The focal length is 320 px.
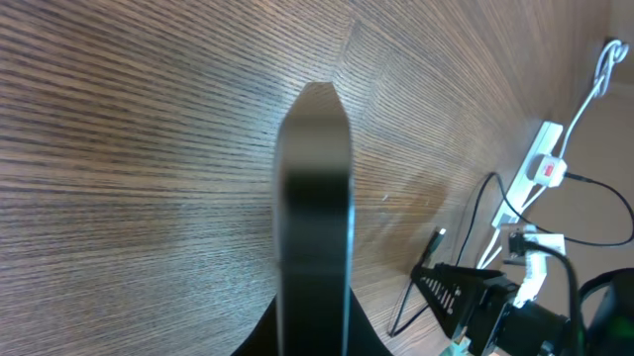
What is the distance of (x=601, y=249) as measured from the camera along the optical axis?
78.3 cm

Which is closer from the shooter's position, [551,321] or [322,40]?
[322,40]

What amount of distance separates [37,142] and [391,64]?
0.173 meters

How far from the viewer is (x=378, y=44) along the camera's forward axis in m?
0.180

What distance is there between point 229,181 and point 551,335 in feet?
1.009

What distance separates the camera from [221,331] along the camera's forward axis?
0.593ft

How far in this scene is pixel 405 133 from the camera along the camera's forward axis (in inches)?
9.31

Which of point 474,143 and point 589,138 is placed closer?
point 474,143

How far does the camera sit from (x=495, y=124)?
37.1cm

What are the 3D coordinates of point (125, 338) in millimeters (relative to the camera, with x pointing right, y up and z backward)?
(-84, -70, -139)

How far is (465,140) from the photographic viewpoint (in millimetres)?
324

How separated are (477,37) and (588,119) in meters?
0.807

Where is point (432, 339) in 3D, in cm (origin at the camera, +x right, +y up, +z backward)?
(21.5, -30.3, -60.1)

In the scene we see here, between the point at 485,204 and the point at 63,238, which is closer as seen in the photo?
the point at 63,238

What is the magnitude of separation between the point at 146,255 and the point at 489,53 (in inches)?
12.10

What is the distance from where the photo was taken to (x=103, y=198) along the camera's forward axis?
0.363ft

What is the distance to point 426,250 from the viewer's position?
369 millimetres
